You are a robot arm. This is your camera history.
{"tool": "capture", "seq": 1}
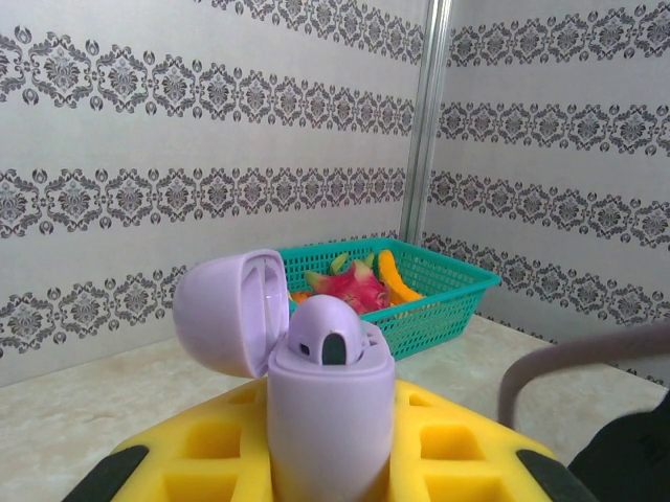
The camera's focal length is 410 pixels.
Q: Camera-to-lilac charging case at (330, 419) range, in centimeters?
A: 5.7
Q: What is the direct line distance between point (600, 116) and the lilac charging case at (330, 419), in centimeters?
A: 75.6
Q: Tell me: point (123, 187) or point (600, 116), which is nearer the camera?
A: point (123, 187)
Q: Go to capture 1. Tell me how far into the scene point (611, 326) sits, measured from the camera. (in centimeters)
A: 66.4
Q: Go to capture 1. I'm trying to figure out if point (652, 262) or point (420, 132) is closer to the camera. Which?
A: point (652, 262)
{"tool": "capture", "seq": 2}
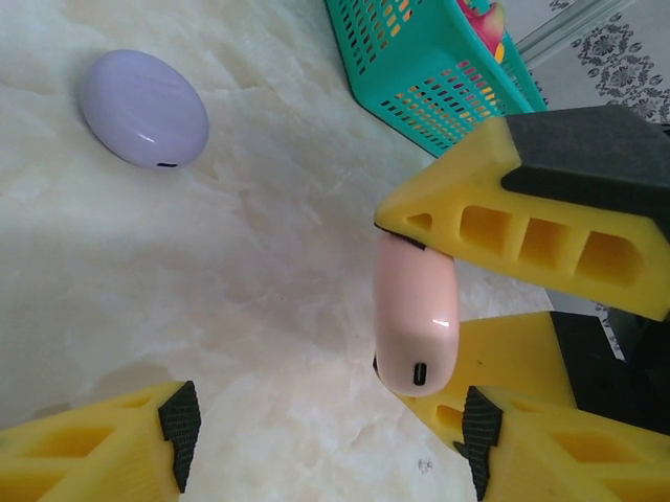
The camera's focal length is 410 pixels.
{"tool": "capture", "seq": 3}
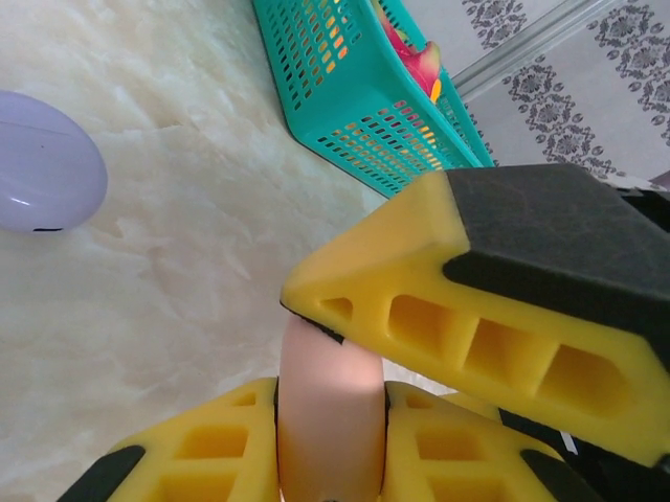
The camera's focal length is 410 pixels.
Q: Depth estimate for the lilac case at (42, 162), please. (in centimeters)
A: 13.0
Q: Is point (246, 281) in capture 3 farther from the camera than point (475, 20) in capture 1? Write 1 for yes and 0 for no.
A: 0
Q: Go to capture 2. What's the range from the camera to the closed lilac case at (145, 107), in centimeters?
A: 15.1
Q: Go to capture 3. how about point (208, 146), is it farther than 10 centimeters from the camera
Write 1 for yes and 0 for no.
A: 1
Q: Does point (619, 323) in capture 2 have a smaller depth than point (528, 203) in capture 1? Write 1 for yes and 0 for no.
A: 1
